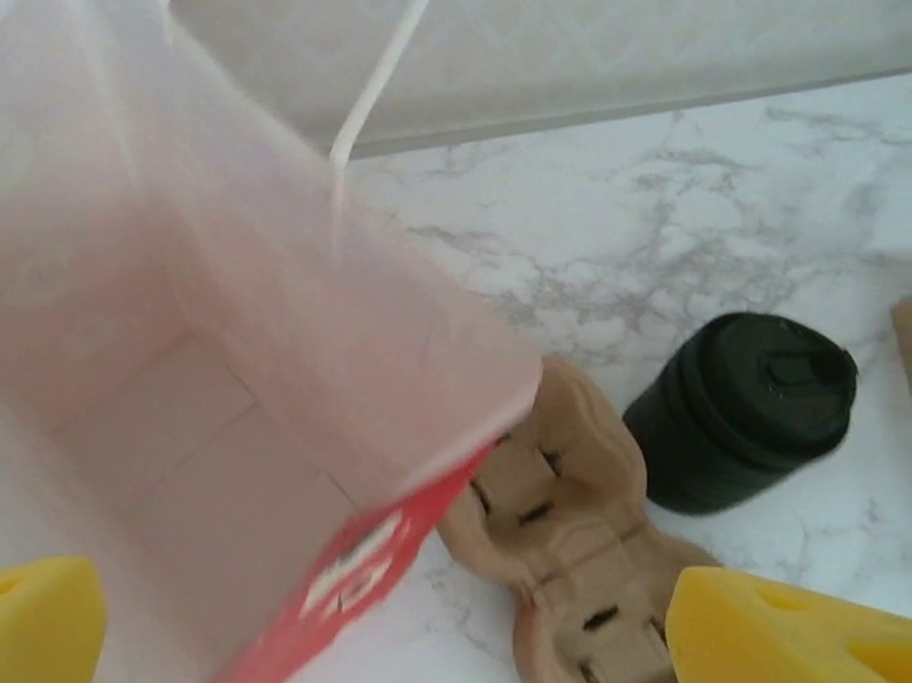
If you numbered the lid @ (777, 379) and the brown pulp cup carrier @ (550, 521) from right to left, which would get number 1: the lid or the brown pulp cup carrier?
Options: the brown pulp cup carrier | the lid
the lid
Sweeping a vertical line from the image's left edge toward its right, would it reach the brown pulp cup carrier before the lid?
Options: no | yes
yes
